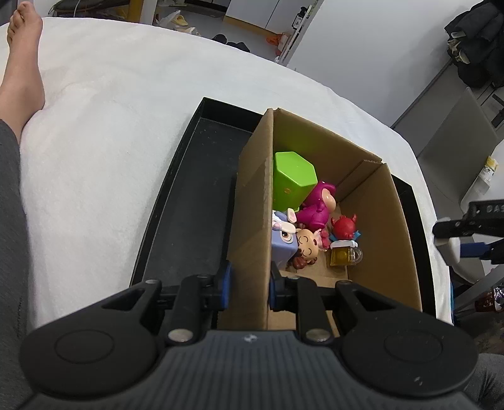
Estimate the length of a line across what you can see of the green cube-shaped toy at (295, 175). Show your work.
Physical span ~ 6.0 cm
Endpoints: (295, 152), (295, 209)
Span in the image = 209 - 152 = 57 px
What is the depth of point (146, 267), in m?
0.191
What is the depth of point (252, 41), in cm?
181.6
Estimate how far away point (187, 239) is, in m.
0.219
